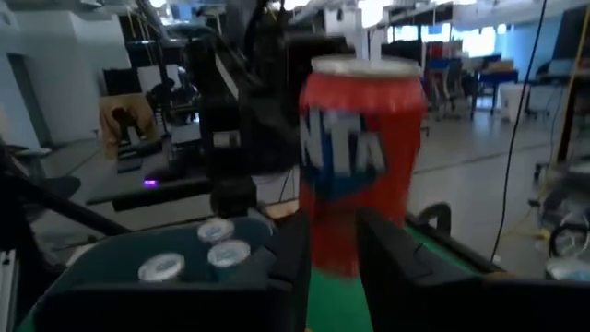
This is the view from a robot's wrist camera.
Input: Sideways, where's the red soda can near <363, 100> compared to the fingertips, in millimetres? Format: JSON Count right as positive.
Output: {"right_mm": 14}
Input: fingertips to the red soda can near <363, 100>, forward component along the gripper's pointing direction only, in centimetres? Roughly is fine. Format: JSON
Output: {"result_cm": 2}
